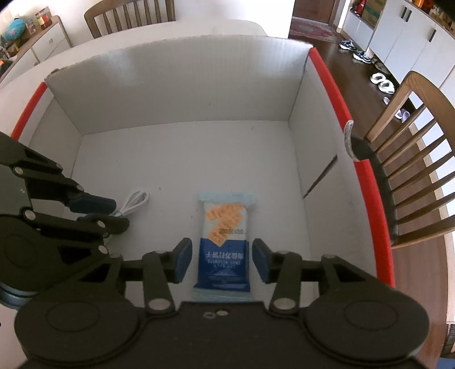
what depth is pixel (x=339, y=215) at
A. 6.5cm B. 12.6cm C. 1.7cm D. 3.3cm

B. 12.6cm

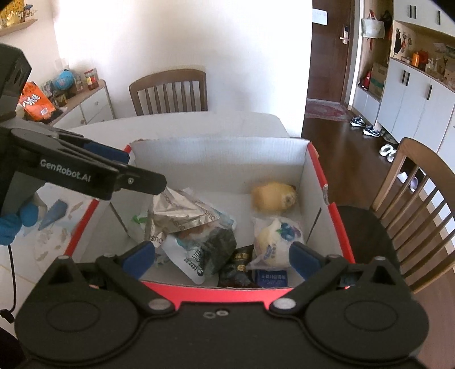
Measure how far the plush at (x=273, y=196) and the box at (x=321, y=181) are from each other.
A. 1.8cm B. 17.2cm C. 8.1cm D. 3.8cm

C. 8.1cm

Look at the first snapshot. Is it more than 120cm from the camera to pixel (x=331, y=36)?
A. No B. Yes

B. Yes

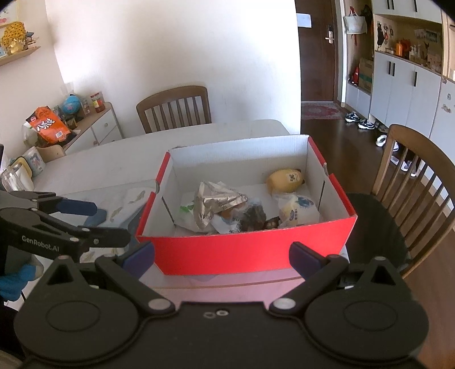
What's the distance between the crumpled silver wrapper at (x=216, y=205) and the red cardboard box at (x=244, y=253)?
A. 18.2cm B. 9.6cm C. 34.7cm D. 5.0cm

B. 9.6cm

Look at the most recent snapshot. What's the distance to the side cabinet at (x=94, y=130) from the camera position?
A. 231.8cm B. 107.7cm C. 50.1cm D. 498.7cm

B. 107.7cm

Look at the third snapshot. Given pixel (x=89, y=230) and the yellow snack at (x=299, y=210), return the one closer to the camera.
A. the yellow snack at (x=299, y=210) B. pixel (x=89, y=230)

B. pixel (x=89, y=230)

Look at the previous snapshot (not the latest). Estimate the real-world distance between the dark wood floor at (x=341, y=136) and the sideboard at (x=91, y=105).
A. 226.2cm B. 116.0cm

A. 226.2cm

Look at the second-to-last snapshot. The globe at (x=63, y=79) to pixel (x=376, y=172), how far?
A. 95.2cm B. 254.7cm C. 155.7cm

B. 254.7cm

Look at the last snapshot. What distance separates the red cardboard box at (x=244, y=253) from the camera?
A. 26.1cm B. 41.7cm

A. 26.1cm

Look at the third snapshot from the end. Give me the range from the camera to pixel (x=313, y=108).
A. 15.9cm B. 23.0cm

A. 15.9cm

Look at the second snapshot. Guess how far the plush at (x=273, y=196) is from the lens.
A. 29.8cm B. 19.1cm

A. 29.8cm

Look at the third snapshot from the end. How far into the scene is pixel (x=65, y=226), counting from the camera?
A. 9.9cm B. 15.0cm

A. 9.9cm

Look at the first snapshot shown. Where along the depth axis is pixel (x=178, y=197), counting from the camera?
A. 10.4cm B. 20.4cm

B. 20.4cm

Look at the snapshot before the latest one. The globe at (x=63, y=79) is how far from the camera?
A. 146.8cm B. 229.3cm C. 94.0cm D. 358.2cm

C. 94.0cm

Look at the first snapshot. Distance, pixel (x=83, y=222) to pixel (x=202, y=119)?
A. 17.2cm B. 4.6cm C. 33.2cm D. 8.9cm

A. 17.2cm

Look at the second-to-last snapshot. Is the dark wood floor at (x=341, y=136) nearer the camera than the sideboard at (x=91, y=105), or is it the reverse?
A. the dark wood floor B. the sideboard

B. the sideboard

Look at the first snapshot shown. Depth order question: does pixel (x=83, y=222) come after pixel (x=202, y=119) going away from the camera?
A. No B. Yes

A. No

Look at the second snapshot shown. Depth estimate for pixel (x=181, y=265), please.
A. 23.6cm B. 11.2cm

A. 23.6cm

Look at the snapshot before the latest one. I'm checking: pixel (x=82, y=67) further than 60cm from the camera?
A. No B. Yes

B. Yes

